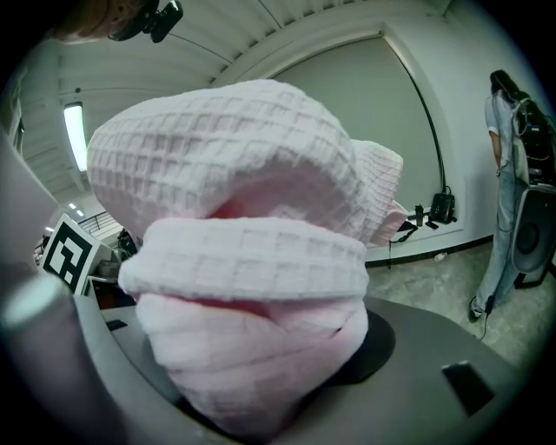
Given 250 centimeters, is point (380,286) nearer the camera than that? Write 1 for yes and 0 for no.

1

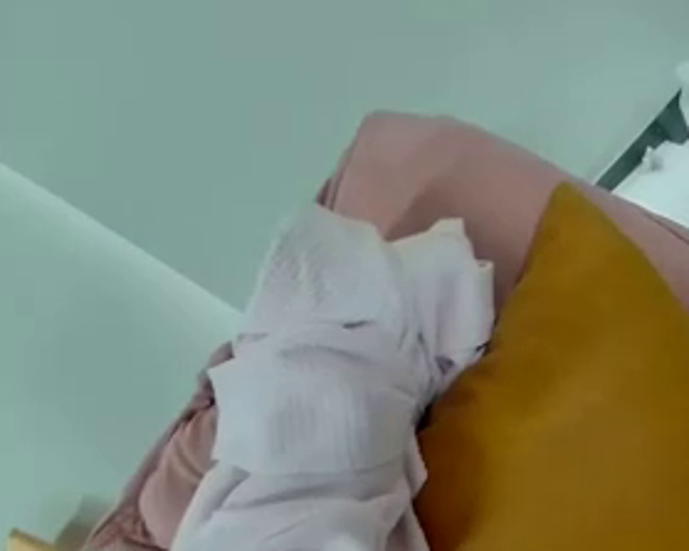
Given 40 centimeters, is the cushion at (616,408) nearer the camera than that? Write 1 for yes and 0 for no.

1

